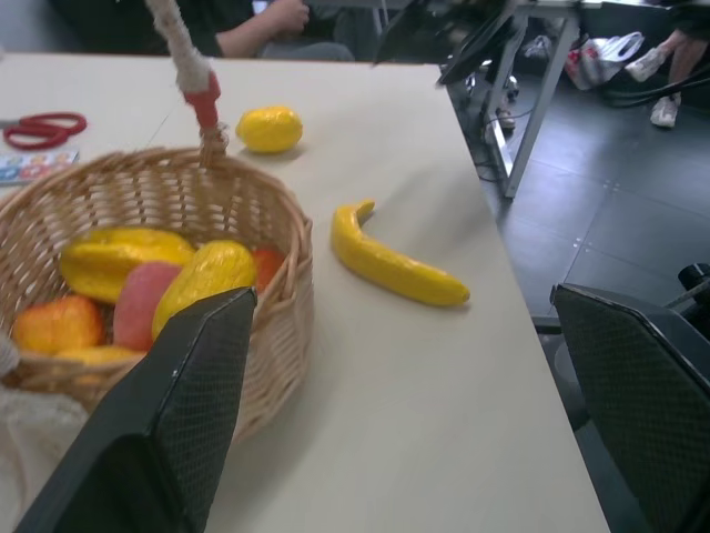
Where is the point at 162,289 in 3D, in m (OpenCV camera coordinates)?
(-0.126, 0.014, 0.285)

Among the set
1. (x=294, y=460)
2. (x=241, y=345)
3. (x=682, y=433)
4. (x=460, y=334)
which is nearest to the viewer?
(x=682, y=433)

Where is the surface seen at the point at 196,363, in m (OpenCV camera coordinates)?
(-0.025, 0.015, 0.068)

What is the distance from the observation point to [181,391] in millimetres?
63

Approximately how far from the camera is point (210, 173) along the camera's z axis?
1.077 ft

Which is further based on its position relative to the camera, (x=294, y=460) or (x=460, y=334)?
(x=460, y=334)

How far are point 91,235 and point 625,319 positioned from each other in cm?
34.9

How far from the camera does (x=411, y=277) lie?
0.34 meters

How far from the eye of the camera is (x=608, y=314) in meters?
0.08

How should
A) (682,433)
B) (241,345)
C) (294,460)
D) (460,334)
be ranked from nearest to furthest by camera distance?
(682,433) < (241,345) < (294,460) < (460,334)

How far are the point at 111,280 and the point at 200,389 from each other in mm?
291

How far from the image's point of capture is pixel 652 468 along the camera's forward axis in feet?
0.23

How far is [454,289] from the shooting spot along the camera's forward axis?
1.095 ft

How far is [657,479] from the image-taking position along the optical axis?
0.07 m

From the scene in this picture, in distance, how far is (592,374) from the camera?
86 mm

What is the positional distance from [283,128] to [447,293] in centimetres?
29.2

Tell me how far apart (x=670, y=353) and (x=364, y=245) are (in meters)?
0.30

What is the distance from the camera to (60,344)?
0.28m

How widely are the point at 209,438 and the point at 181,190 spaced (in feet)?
0.99

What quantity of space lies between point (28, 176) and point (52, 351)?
0.33 metres

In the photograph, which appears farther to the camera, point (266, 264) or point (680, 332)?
point (266, 264)

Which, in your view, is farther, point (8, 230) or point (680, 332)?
point (8, 230)

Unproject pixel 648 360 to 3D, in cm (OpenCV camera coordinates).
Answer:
(4.8, 1.5, 7.0)
